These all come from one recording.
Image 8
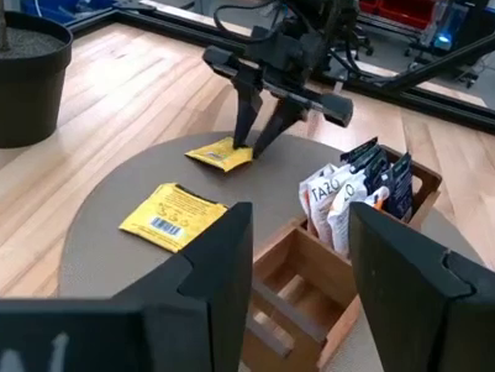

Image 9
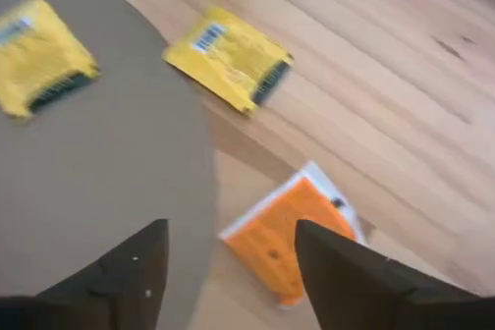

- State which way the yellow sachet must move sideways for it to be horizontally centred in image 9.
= right
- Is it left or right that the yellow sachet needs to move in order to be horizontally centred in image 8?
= right
